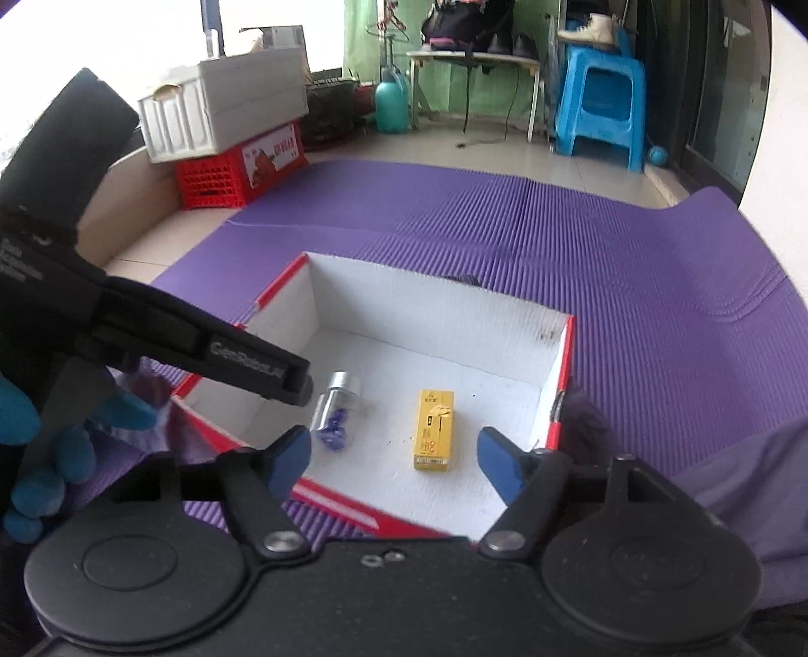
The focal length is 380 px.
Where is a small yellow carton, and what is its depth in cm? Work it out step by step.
Pixel: (435, 430)
Opposite edges: (431, 471), (435, 389)
Apparent span = √((435 − 431)² + (471 − 389)²) = 82 px
True span ≈ 7.7 cm
Distance = focal length × true span / apparent span = 380 × 7.7 / 82 = 35.7 cm
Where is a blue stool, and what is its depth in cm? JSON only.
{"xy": [601, 111], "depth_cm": 105.1}
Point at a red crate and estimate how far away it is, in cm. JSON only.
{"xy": [238, 167], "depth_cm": 79.1}
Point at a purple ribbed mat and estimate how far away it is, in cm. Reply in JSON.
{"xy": [657, 283], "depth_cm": 55.5}
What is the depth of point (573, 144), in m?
1.13
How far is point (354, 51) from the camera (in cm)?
138.8
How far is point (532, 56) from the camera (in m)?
1.00
